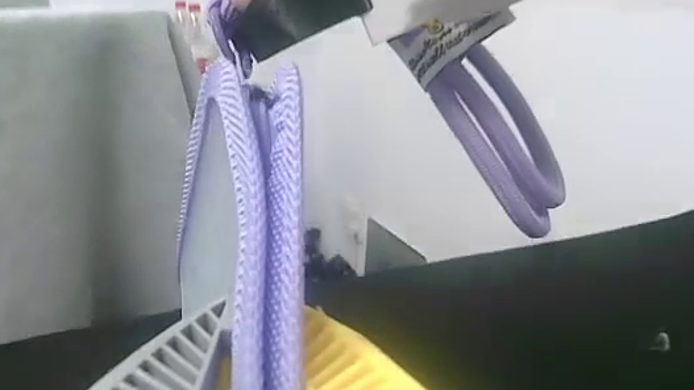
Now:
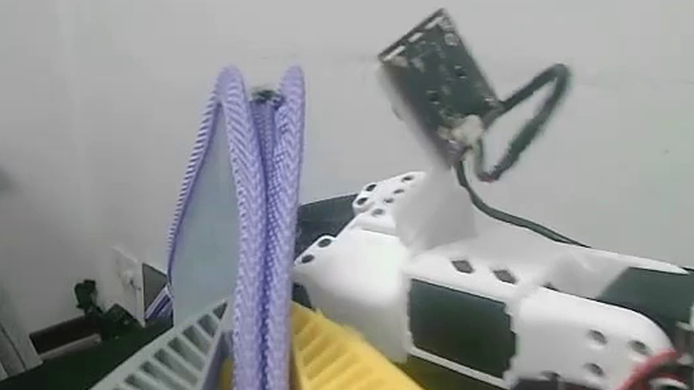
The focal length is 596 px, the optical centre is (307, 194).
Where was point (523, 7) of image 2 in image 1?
out of view
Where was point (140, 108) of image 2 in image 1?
[385, 62]
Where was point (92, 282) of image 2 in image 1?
[318, 231]
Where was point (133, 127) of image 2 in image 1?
[376, 80]
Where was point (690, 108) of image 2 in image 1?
out of view
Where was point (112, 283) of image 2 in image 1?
[337, 235]
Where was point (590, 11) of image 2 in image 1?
out of view
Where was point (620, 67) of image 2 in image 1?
out of view
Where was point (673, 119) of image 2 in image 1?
out of view
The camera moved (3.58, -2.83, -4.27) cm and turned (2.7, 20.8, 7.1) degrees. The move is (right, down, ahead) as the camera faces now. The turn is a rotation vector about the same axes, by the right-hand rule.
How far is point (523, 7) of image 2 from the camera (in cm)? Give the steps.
Same point in image 1: out of view, so can't triangulate
Depth ≈ 72.0 cm
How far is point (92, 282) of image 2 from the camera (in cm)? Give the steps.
Same point in image 1: (318, 231)
Lens distortion: small
Without the rotation = (318, 231) rotated by (-2.7, -20.8, -7.1) degrees = (100, 275)
Parallax in x = 100 - 92 = 8 px, too small to triangulate
Depth ≈ 187.1 cm
